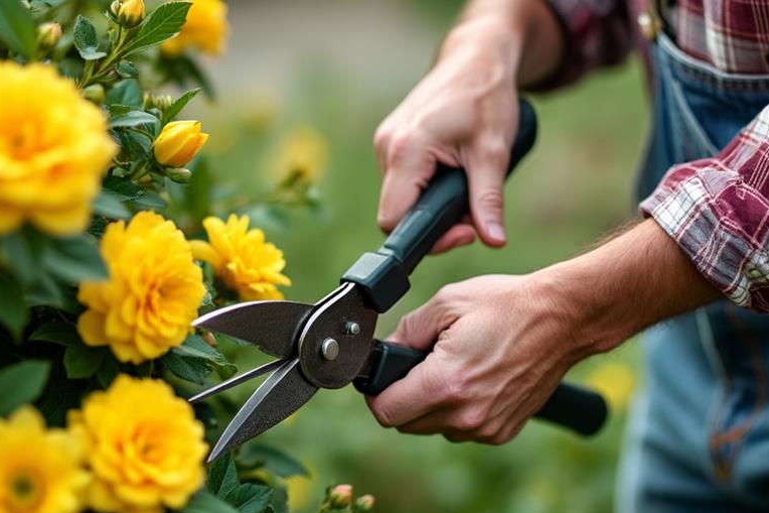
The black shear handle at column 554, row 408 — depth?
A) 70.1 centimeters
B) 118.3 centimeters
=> B
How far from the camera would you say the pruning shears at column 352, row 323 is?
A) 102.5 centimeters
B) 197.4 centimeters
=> A
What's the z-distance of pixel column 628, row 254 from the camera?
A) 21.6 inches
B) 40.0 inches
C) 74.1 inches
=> B
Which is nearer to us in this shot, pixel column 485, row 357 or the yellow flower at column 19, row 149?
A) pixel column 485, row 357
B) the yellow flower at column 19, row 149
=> B
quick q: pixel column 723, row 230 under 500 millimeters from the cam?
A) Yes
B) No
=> B
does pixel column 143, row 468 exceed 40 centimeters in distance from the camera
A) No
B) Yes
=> B
